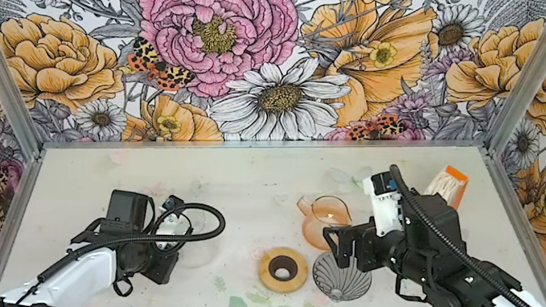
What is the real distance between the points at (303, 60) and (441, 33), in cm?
29.9
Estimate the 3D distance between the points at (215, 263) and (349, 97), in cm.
51.6
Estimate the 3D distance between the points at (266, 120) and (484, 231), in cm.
57.0
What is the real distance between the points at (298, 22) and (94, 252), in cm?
66.4
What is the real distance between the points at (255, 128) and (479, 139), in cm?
59.4
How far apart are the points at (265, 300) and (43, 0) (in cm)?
75.3
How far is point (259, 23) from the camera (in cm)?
102.6
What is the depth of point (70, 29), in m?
1.028
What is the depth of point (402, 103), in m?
1.192
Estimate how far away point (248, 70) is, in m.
1.112
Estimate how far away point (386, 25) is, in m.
1.027
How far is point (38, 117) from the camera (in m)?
1.212
